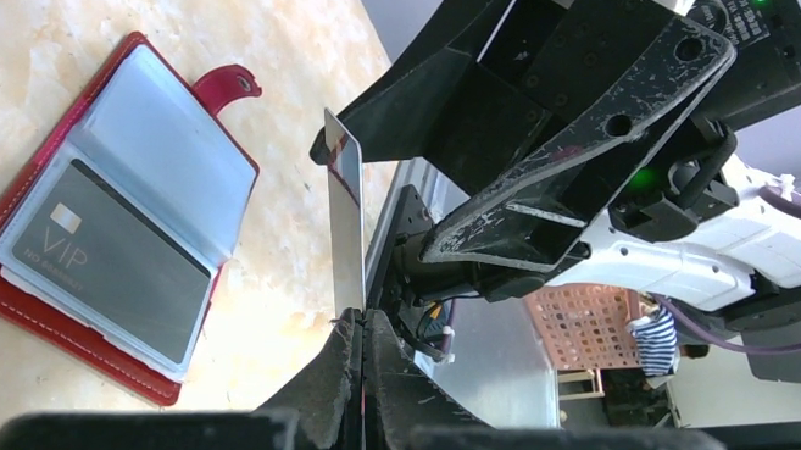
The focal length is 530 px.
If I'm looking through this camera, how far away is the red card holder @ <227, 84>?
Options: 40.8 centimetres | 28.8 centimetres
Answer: 28.8 centimetres
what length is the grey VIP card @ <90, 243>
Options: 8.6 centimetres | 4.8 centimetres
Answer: 8.6 centimetres
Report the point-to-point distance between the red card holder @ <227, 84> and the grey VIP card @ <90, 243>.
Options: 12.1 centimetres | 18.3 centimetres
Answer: 12.1 centimetres
